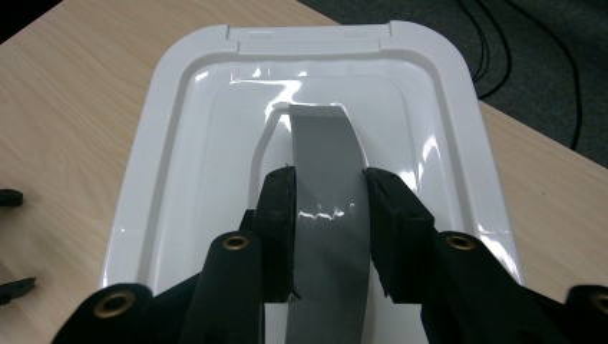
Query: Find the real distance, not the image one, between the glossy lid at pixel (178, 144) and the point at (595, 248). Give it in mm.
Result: Approx. 380 millimetres.
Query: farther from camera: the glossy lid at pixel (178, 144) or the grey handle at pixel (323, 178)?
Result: The glossy lid.
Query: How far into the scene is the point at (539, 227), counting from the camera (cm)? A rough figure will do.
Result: Approx. 30 centimetres.
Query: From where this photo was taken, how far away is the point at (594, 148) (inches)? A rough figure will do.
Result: Approx. 39 inches.
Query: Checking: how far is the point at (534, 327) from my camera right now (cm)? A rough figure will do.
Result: Approx. 5 centimetres.
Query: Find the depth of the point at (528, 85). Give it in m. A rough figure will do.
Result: Approx. 1.10 metres.
